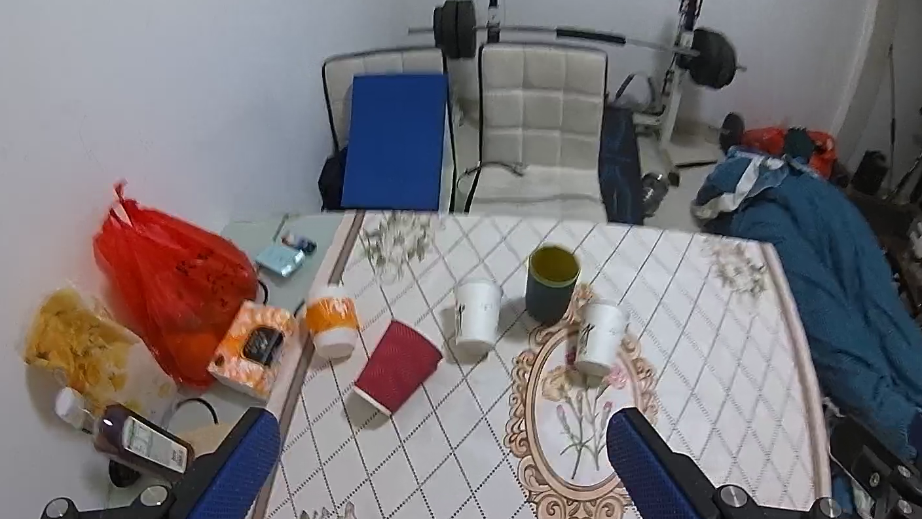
5cm of clearance, enough for the red ribbed cup located at (397, 365)? No.
Determine the physical width of the orange-and-white cup located at (332, 320). Tell me briefly. 7.2cm
How far apart, point to point, are the orange tissue box located at (252, 349) and the brown bottle located at (144, 438)? Tell me briefly. I get 20.6cm.
Tell me the actual length of the orange-and-white cup located at (332, 320). Tell me briefly. I'd put the orange-and-white cup located at (332, 320) at 10.7cm.
I want to know how far the dark green cup located at (551, 284) is from the red plastic bag located at (177, 280). Tell me briefly. Looks like 52.3cm.
Q: distance between the red ribbed cup located at (397, 365) and the patterned table located at (439, 503)? Tell me briefly. Roughly 17.7cm in a straight line.
